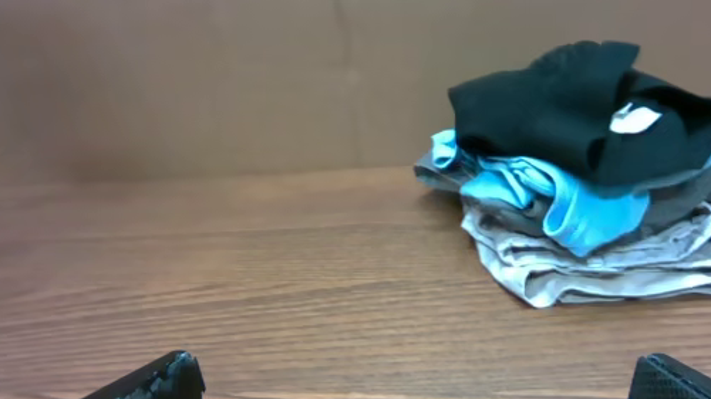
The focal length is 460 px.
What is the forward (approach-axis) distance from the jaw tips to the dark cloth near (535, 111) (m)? 0.295 meters or so.
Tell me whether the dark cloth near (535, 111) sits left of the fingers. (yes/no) no
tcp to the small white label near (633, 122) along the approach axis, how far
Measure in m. Looks like 0.259 meters.
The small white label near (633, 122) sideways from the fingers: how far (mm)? My estimate is 157 millimeters right.
